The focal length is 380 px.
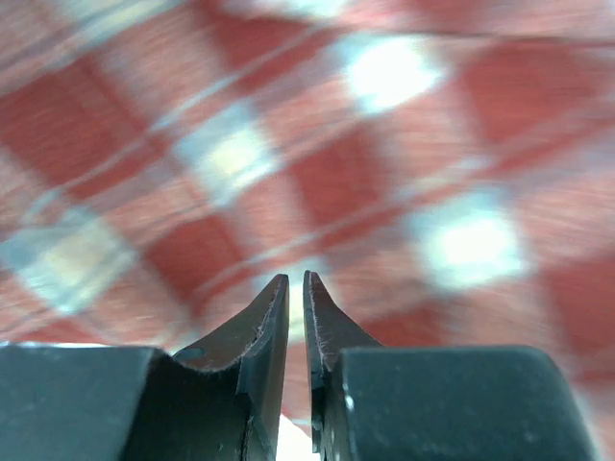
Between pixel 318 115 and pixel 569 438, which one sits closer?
pixel 569 438

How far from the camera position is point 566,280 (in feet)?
0.497

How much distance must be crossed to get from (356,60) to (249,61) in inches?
2.78

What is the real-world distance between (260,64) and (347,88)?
6.0 centimetres

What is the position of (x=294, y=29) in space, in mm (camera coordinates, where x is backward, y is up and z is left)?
(-206, 111, 8)

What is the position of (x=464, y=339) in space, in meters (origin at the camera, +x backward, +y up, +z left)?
(-0.174, -0.049, -0.071)

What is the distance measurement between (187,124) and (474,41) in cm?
18.1

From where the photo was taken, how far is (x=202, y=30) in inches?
9.48

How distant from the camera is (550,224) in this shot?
15.4cm

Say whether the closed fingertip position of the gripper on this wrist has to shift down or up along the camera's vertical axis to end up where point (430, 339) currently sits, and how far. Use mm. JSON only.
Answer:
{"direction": "down", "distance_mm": 32}

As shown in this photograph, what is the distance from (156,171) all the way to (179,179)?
0.026m

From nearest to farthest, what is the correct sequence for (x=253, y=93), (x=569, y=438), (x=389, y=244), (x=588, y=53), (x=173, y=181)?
(x=569, y=438) → (x=588, y=53) → (x=389, y=244) → (x=253, y=93) → (x=173, y=181)

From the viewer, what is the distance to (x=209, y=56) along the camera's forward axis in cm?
24.0

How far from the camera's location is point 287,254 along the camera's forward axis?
0.223 m

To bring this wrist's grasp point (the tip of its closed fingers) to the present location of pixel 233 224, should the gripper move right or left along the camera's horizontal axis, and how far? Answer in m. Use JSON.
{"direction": "left", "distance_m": 0.044}

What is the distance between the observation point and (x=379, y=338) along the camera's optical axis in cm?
8.3

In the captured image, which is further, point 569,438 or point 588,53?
point 588,53

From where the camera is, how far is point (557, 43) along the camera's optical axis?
0.144m

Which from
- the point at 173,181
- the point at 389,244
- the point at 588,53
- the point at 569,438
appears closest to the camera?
the point at 569,438

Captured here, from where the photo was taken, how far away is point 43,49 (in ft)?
1.118

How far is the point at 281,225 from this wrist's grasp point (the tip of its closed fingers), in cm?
7.9

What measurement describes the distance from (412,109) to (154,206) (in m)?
0.199

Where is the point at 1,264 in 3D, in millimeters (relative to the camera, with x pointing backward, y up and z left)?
(-408, -34, 335)

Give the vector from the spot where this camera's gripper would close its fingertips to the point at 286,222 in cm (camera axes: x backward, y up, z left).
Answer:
(-7.3, 2.6, 0.8)

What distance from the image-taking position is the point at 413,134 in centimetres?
17.9

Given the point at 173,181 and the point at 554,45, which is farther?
the point at 173,181

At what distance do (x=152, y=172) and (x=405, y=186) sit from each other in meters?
0.191
